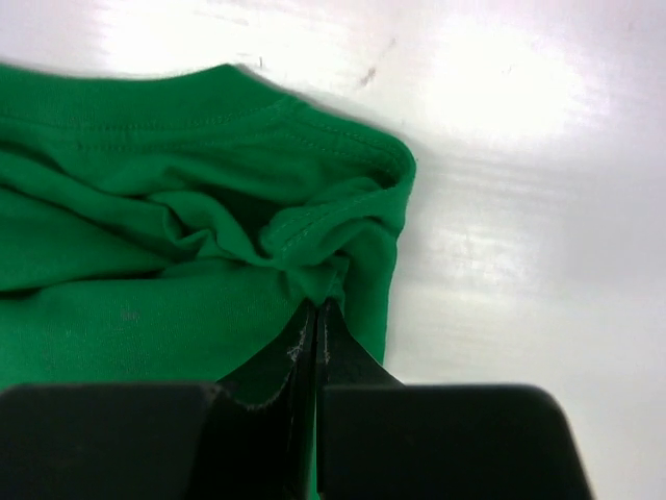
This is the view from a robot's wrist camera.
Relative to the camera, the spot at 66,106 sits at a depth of 14.5 cm.
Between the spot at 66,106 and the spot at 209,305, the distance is 8.8 cm.
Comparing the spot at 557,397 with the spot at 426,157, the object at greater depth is the spot at 557,397.
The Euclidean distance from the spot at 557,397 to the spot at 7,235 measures 24.0 cm.
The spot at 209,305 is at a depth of 15.5 cm.
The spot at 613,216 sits 15.0 cm from the camera.
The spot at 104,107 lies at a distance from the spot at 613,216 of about 18.8 cm.
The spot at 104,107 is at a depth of 14.4 cm.
